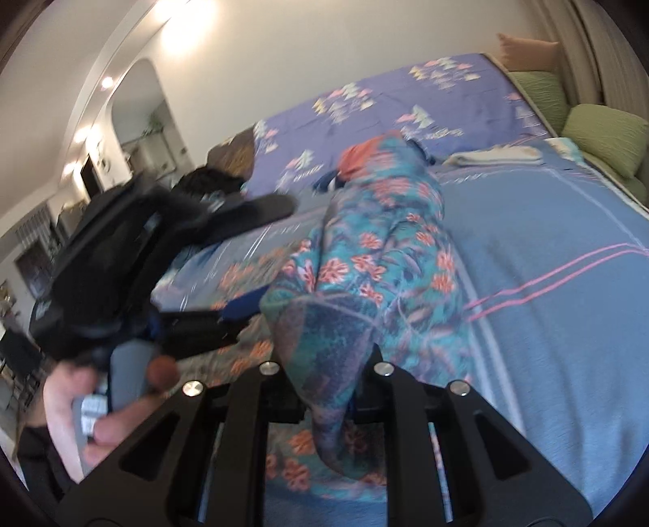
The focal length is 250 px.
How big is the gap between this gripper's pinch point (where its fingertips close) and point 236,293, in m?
0.20

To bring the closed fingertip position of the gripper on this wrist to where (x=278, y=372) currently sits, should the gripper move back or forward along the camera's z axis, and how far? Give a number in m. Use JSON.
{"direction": "back", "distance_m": 0.048}

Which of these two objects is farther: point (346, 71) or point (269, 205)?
point (346, 71)

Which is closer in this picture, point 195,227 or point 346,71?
point 195,227

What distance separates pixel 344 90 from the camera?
1.17 metres

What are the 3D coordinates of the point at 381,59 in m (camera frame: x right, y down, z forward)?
(0.323, -1.124, 1.059)

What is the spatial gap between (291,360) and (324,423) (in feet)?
0.09

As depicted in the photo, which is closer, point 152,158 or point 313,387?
point 313,387

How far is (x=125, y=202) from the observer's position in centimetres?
6.9

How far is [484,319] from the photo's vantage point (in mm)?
140

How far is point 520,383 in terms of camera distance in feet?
0.30

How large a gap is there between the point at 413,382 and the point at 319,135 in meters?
1.27

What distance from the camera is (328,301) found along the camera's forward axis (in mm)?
80

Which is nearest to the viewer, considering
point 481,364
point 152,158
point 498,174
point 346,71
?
point 481,364

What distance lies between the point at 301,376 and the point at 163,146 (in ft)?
14.47

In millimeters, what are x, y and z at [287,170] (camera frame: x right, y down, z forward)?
(-183, -426, 1159)

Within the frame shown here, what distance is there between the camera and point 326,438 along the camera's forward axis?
77mm

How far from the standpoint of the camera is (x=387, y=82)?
3.454 ft

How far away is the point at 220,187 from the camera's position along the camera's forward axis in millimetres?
1251

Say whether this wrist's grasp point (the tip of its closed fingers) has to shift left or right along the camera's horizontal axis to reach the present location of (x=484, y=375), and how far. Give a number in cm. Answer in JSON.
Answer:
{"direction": "right", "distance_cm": 9.0}

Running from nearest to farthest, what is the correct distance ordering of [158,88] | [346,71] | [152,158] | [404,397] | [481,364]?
[404,397], [481,364], [346,71], [158,88], [152,158]

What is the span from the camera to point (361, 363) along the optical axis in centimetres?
8.0

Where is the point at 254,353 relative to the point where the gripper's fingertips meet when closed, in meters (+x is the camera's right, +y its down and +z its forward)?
(-0.060, 0.045, 0.064)

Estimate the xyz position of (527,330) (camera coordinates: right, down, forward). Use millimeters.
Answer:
(131, 48, 115)

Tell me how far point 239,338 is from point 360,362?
170mm

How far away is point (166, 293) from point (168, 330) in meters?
0.69

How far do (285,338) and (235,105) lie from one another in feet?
5.94
